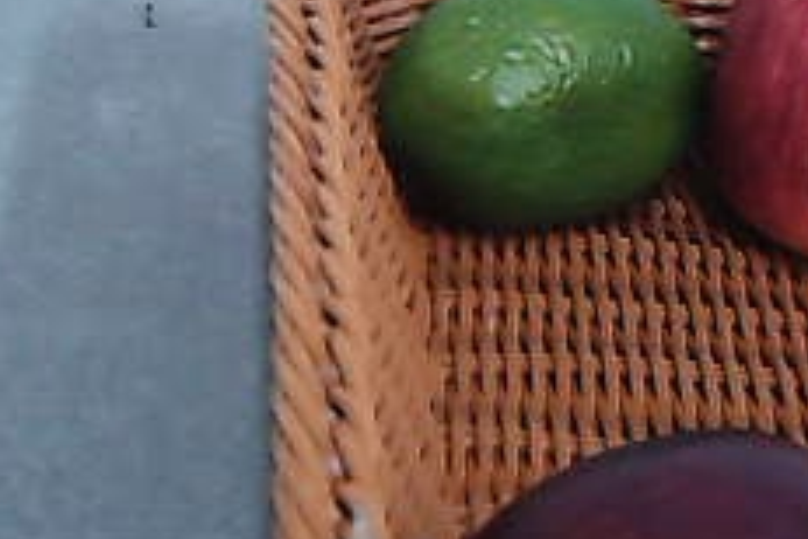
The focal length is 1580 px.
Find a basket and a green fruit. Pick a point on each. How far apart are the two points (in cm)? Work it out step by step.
Basket: pixel (449, 362), depth ≈ 32.3 cm
Green fruit: pixel (543, 85), depth ≈ 33.4 cm
Gap in the image plane ≈ 6.1 cm
Depth gap = 33.4 - 32.3 = 1.1 cm
Distance = √(gap in the image plane² + depth gap²) = √(6.1² + 1.1²) = 6.2 cm
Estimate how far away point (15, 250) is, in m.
0.360
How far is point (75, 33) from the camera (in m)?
0.451
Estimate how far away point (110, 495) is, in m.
0.296
